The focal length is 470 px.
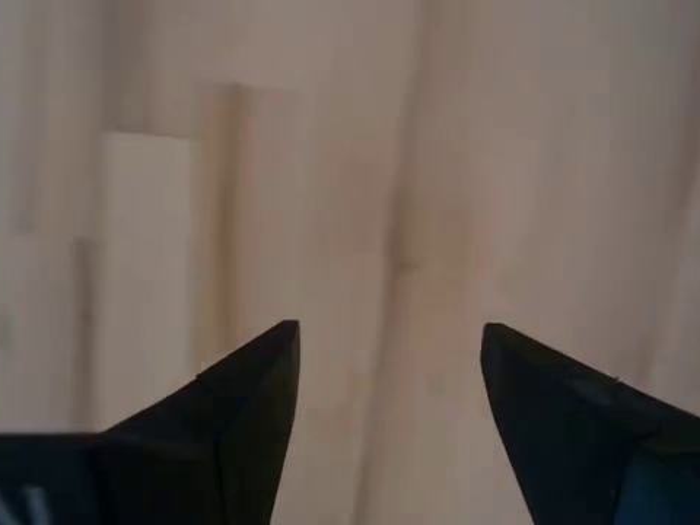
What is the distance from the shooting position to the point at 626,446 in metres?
0.059

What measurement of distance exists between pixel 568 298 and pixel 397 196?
0.100m

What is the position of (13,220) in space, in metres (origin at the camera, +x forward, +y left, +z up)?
(0.221, 0.157, 0.019)

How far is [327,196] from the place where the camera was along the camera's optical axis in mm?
222

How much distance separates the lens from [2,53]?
0.209m

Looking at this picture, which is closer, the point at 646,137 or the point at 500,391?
the point at 500,391

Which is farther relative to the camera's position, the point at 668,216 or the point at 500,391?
the point at 668,216

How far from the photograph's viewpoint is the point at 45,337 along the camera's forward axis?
0.231m

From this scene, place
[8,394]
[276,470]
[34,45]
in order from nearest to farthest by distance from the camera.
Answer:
[276,470] → [34,45] → [8,394]

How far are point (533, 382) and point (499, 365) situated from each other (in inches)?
0.53

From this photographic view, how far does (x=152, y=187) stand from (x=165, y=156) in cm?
1.6

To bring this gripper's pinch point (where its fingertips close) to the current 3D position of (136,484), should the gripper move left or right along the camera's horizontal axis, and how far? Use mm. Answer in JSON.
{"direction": "left", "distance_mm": 30}

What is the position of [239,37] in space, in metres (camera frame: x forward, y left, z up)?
(0.209, 0.048, 0.099)

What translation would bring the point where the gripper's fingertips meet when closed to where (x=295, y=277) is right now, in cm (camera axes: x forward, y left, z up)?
(11.9, 3.8, 1.3)

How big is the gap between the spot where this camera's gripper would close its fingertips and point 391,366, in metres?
0.132

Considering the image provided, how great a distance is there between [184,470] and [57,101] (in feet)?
0.724

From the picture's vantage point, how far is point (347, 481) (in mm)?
247

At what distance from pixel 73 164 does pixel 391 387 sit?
0.185m

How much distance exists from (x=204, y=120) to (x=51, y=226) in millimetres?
89

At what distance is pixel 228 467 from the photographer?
0.201 feet

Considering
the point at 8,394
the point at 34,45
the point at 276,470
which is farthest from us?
the point at 8,394

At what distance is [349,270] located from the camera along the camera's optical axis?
22.8cm

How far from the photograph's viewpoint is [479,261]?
0.751 feet

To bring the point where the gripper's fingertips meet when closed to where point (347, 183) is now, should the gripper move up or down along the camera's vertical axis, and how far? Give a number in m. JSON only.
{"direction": "up", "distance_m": 0.057}

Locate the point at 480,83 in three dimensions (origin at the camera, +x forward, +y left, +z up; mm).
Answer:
(214, -60, 81)

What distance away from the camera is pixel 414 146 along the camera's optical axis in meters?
0.219
